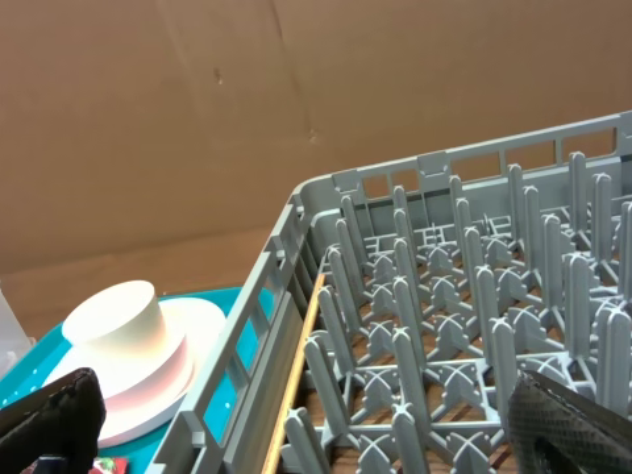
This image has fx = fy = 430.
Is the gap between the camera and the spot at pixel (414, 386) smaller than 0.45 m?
yep
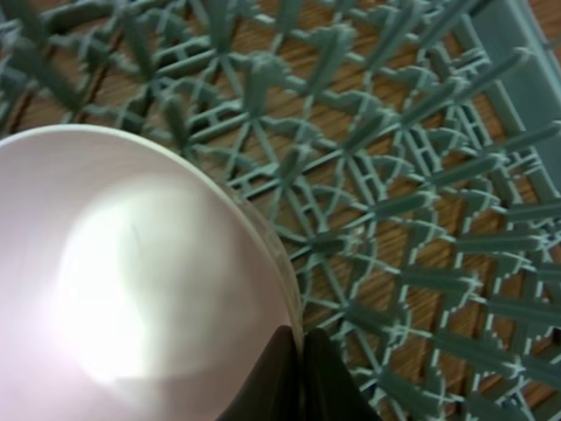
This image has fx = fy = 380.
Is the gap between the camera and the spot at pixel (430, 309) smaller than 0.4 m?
yep
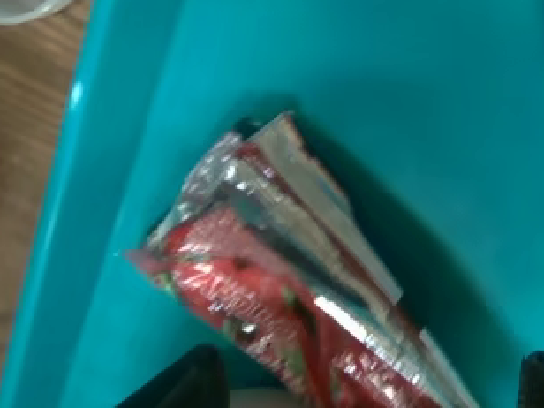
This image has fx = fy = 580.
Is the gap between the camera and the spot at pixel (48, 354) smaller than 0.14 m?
nope
